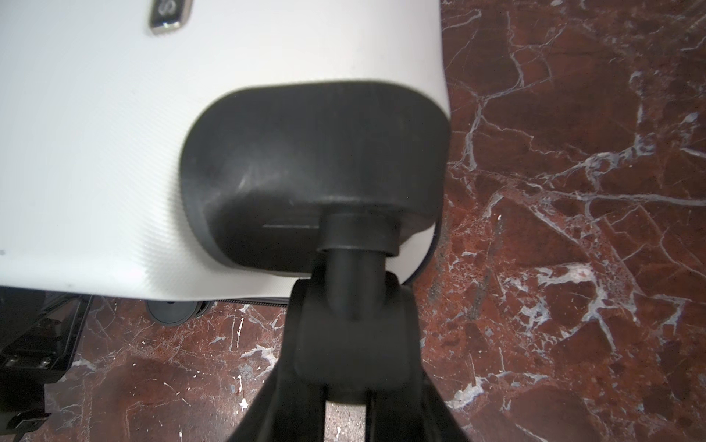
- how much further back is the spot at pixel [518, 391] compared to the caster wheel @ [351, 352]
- 0.182m.
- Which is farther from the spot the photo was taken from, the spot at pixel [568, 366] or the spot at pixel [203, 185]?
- The spot at pixel [568, 366].
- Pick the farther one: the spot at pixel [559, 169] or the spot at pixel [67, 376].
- The spot at pixel [67, 376].
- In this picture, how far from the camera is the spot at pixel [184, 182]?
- 0.067m.
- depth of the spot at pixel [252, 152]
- 0.064m.
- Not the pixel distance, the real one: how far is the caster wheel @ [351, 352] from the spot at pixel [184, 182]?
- 0.059m.
